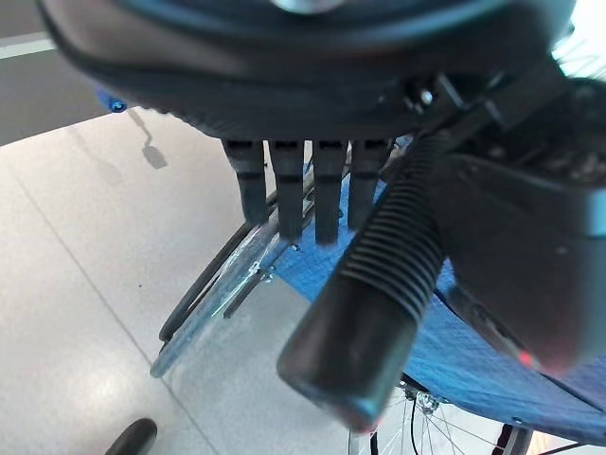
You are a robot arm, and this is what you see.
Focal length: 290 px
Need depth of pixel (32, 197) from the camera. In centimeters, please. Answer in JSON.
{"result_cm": 63.2}
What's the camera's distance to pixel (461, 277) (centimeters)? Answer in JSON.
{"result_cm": 7.9}
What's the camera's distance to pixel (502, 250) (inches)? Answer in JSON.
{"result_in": 2.5}
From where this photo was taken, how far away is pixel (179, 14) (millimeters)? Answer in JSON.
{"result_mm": 49}
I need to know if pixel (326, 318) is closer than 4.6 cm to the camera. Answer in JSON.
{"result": false}
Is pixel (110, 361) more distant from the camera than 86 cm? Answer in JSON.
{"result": false}
